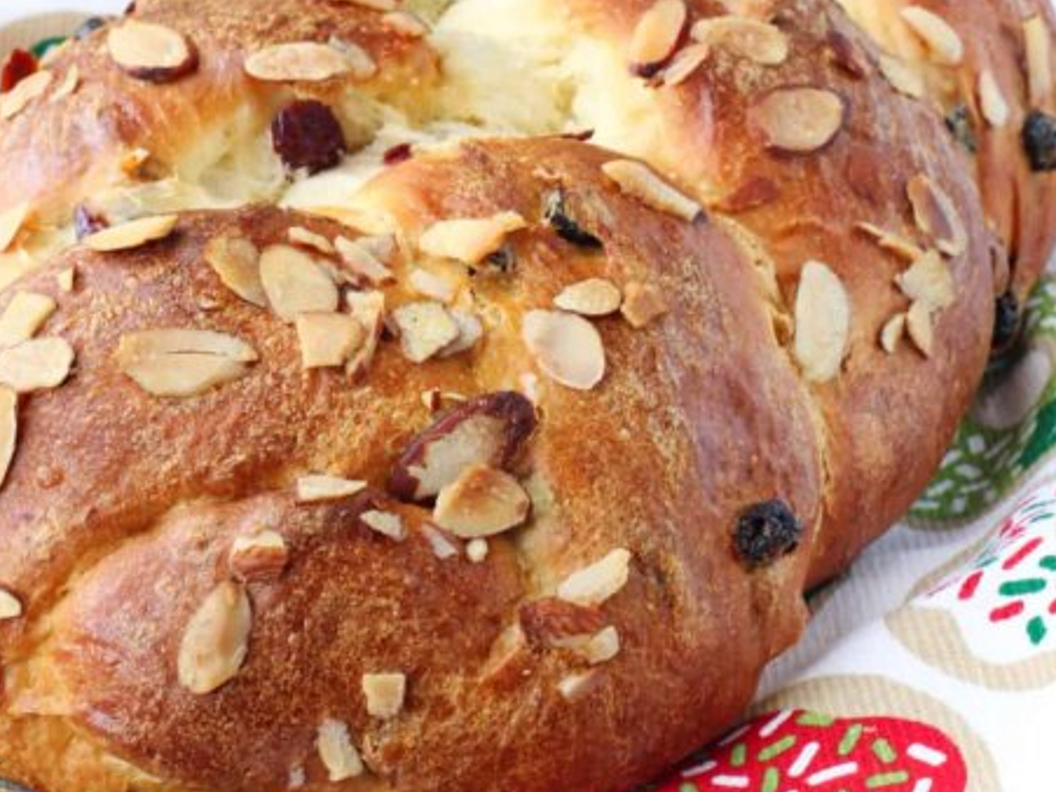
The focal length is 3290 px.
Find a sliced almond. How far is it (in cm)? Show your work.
Position in the image: (183, 362)
Endpoints: (115, 362), (256, 359)
Apparent size = sqrt((256 - 115)^2 + (362 - 359)^2) = 141 px
Physical size ≈ 2.1 cm
Distance from the camera = focal length * physical size / apparent size = 3290 * 2.1 / 141 = 49.0 cm
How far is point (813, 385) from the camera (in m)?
0.536
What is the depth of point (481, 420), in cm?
49.7
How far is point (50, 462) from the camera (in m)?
0.494
